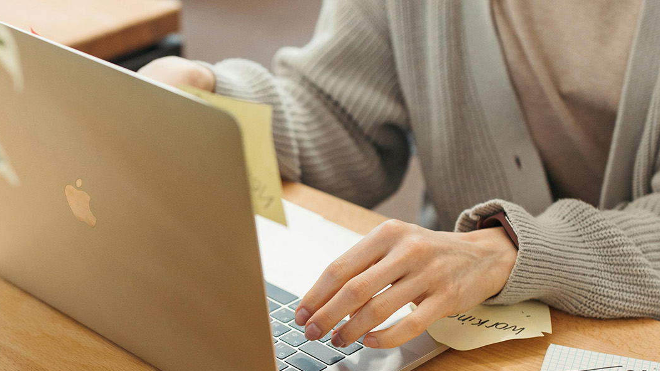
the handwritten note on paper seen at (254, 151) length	8.5 cm.
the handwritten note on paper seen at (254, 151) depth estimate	72.2 cm.
